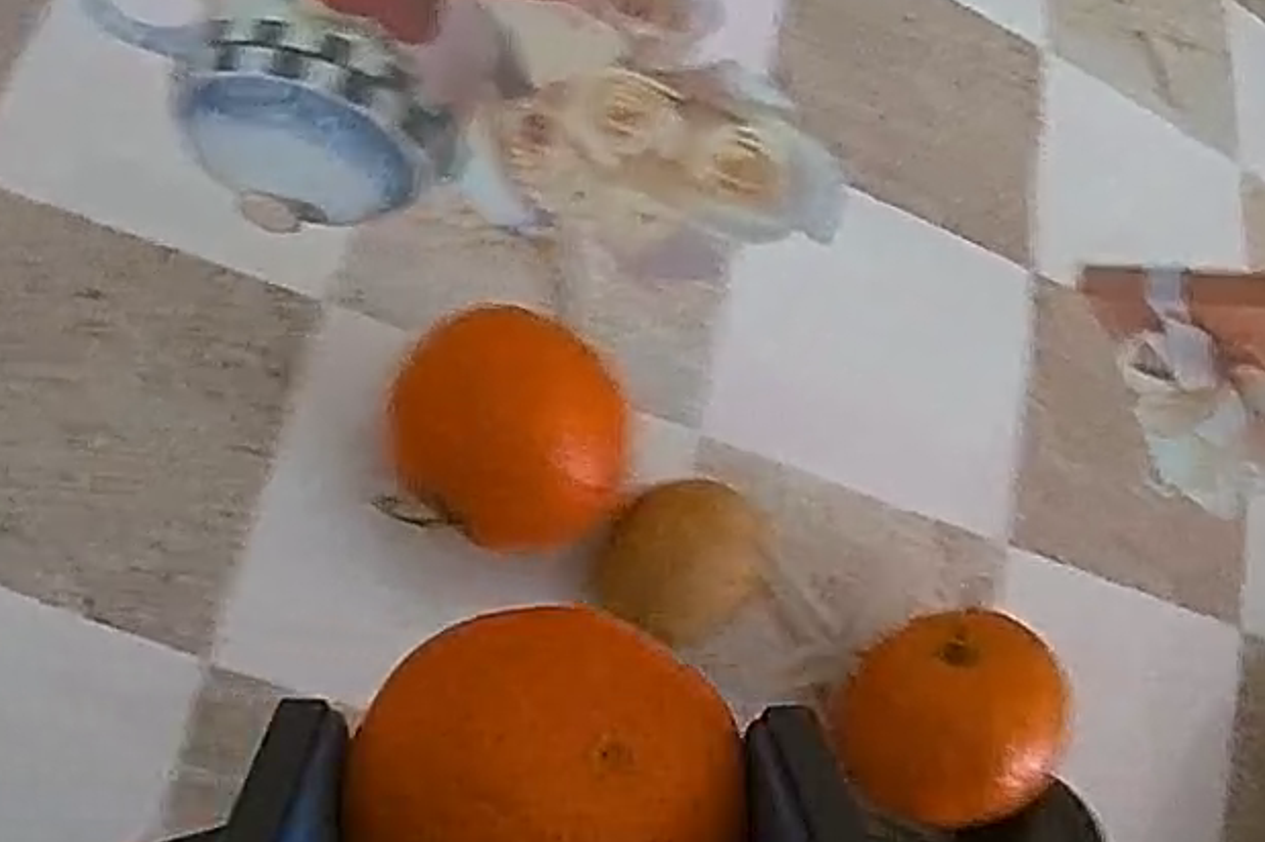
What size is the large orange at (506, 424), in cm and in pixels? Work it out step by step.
Actual size ~ 3.6 cm
Edges: (408, 352), (614, 504)
Apparent size = sqrt((614 - 408)**2 + (504 - 352)**2) = 256 px
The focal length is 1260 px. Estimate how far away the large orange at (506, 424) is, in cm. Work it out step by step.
Distance from the camera = focal length * actual size / apparent size = 1260 * 3.6 / 256 = 17.7 cm
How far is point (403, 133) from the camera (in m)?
0.214
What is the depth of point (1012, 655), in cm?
18.0
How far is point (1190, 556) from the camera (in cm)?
23.4
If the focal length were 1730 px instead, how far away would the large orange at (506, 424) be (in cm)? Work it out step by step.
Distance from the camera = focal length * actual size / apparent size = 1730 * 3.6 / 256 = 24.3 cm
